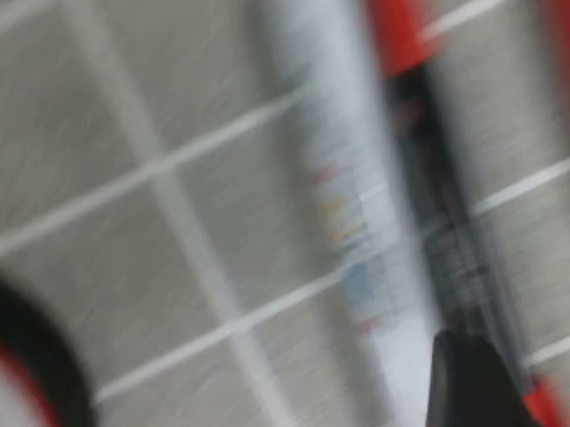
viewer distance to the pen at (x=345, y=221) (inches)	6.0
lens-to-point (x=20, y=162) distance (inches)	6.2
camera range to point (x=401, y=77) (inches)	5.9
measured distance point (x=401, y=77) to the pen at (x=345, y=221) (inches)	1.2
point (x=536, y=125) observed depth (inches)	6.3
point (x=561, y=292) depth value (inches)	6.6
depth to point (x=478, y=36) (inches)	6.1
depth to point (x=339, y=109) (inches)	5.9
